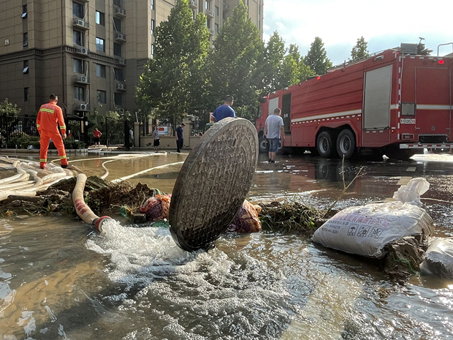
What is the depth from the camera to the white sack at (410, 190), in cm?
355.9
